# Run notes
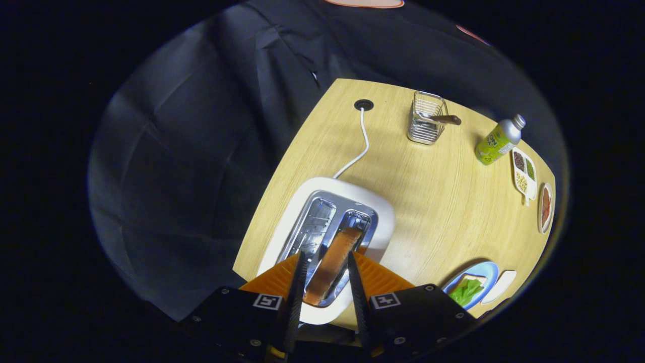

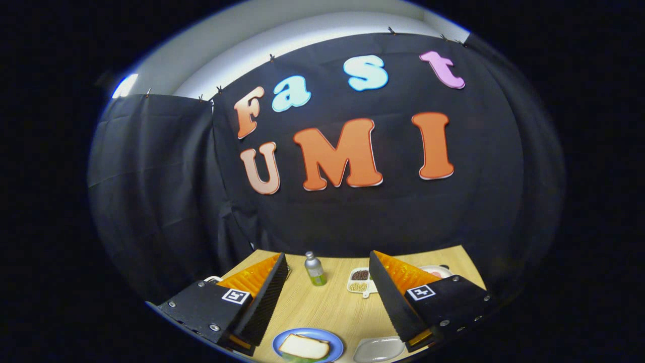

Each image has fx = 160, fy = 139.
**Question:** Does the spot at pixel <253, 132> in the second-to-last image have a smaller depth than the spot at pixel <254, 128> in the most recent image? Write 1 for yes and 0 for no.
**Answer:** 1

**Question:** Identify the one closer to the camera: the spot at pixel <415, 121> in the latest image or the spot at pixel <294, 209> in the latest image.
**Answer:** spot at pixel <415, 121> in the latest image

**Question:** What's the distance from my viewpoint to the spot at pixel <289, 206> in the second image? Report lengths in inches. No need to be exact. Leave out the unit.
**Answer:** 35

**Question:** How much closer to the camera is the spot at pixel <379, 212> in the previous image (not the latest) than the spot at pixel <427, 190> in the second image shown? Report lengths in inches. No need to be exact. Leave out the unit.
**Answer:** 16

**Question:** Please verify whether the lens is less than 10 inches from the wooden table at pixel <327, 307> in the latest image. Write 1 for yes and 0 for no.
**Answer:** 0

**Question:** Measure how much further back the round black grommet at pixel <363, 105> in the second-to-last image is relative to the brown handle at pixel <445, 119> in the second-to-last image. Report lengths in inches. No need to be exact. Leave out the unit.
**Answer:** 8

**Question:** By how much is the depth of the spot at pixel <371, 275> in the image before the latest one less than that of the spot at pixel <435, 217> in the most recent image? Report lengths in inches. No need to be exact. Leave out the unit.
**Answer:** 20

